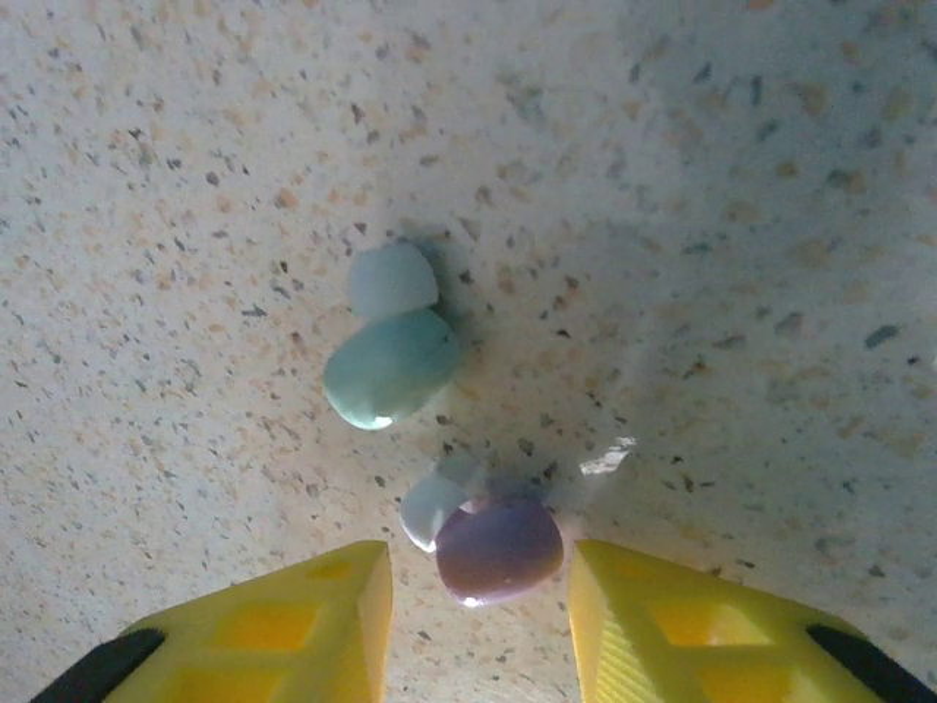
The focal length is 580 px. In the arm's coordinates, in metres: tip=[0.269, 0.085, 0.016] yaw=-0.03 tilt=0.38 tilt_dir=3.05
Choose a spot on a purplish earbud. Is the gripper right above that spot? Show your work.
Purplish earbud: pixel (501, 551)
Spot straight below the gripper: (479, 570)
Gap right in the picture ≈ 0.005 m
Gap up in the picture ≈ 0.008 m
Picture right, in the arm's axes = (cos(yaw), sin(yaw)) = (cos(-0.03), sin(-0.03)) = (1.000, -0.030)
Picture up, in the arm's axes = (-sin(yaw), cos(yaw)) = (0.030, 1.000)
Move = gap right * picture right + gap up * picture up = 0.005 * (1.000, -0.030) + 0.008 * (0.030, 1.000) = (0.005, 0.008) m
New position = tip + move = (0.269, 0.085) + (0.005, 0.008) = (0.274, 0.093) m
Length of the move = sqrt(0.005^2 + 0.008^2) = 0.009 m
Lined up (within 0.02 m)? 0.009 < 0.02, so yes
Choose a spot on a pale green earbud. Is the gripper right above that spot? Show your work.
Pale green earbud: pixel (388, 368)
Spot straight below the gripper: (479, 570)
Gap right in the picture ≈ -0.011 m
Gap up in the picture ≈ 0.037 m
Picture right, in the arm's axes = (cos(yaw), sin(yaw)) = (cos(-0.03), sin(-0.03)) = (1.000, -0.030)
Picture up, in the arm's axes = (-sin(yaw), cos(yaw)) = (0.030, 1.000)
Move = gap right * picture right + gap up * picture up = -0.011 * (1.000, -0.030) + 0.037 * (0.030, 1.000) = (-0.010, 0.037) m
New position = tip + move = (0.269, 0.085) + (-0.010, 0.037) = (0.259, 0.122) m
Length of the move = sqrt((-0.010)^2 + 0.037^2) = 0.038 m
Lined up (within 0.02 m)? 0.038 >= 0.02, so no
